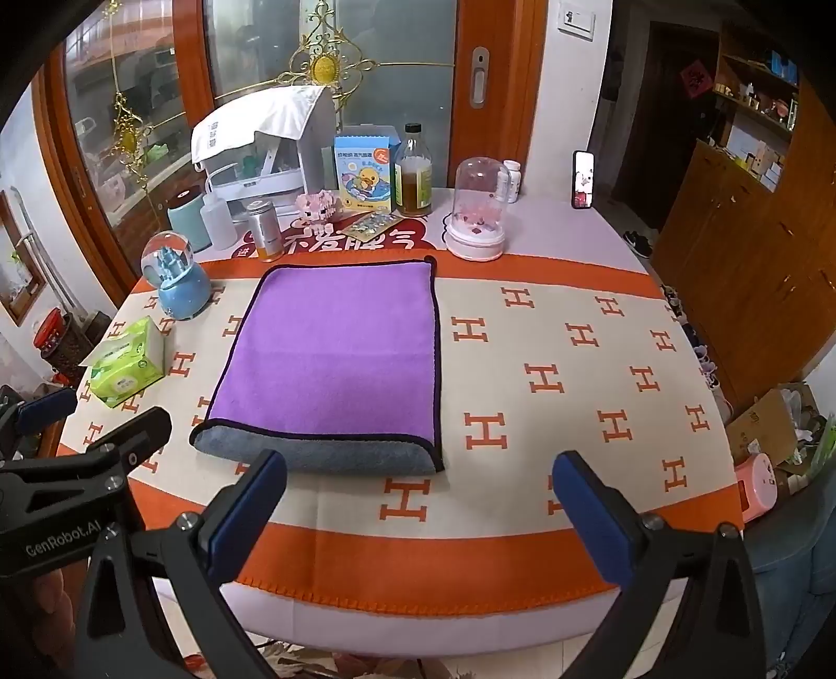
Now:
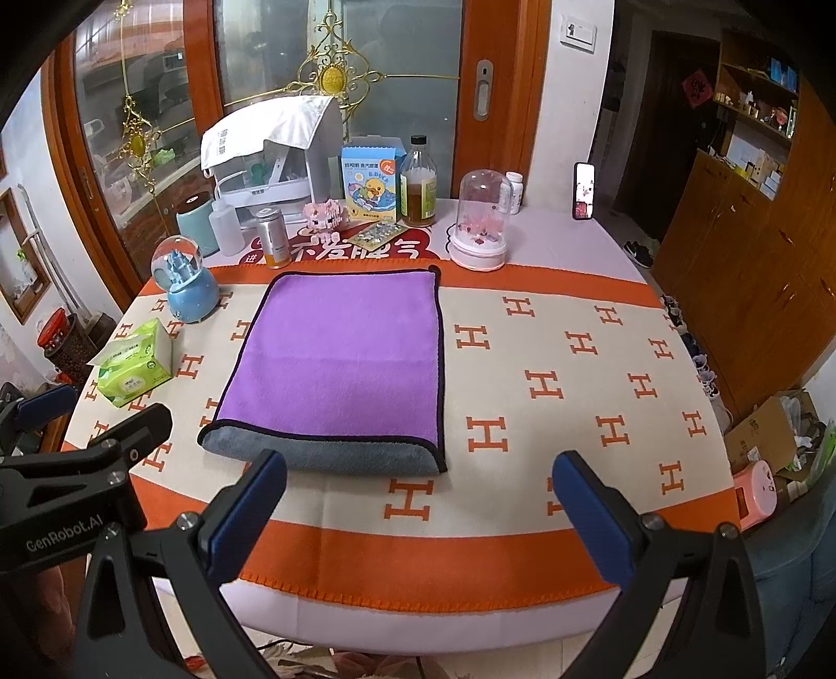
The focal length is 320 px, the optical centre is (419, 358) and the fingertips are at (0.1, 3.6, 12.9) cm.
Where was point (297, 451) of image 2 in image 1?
[289, 450]
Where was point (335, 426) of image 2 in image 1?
[327, 424]
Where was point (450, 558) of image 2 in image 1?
[447, 560]
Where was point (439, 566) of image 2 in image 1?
[436, 568]
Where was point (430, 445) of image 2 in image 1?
[427, 443]
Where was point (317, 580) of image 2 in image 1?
[312, 582]
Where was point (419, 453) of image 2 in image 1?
[415, 451]
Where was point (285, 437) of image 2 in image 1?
[277, 436]
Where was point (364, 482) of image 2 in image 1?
[359, 482]
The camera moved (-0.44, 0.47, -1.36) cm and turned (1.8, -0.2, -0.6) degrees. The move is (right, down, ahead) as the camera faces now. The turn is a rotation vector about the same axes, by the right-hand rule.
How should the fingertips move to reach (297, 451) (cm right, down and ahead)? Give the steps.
Match in image 1: (289, 450)
Lens distortion: small
With the camera's turn undone = (289, 450) rotated by (-1.8, 0.2, 0.6) degrees = (288, 459)
Disparity in x = 288 - 297 = -9 px, too small to triangulate
Estimated depth ≈ 32.5 cm
Right of the camera ≈ -13.5 cm
Down from the camera ≈ 10.2 cm
Offset = (right, down, depth) - fingertips = (-13.5, 10.2, 32.5) - (0.1, 3.6, 12.9) = (-13.6, 6.6, 19.6) cm
Is that point where the fingertips would close? no
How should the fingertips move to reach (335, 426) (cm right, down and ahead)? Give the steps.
Match in image 1: (327, 424)
Lens distortion: small
With the camera's turn undone = (327, 424) rotated by (-1.8, 0.2, 0.6) degrees = (327, 434)
Disparity in x = 327 - 335 = -8 px, too small to triangulate
Estimated depth ≈ 35.8 cm
Right of the camera ≈ -9.8 cm
Down from the camera ≈ 7.9 cm
Offset = (right, down, depth) - fingertips = (-9.8, 7.9, 35.8) - (0.1, 3.6, 12.9) = (-9.9, 4.3, 22.9) cm
Is that point where the fingertips would close? no
